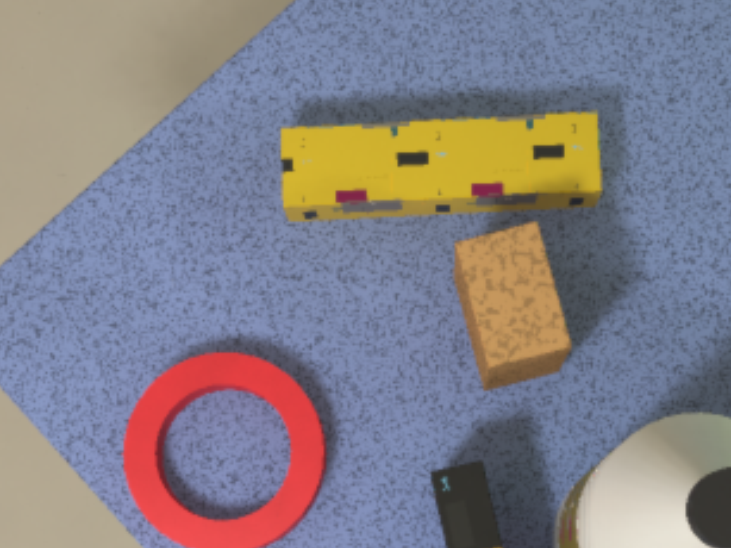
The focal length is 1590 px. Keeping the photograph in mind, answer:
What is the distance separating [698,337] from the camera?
899 millimetres

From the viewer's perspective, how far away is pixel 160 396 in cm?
88.3

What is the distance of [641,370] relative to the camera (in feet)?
2.943

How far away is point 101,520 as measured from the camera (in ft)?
5.492
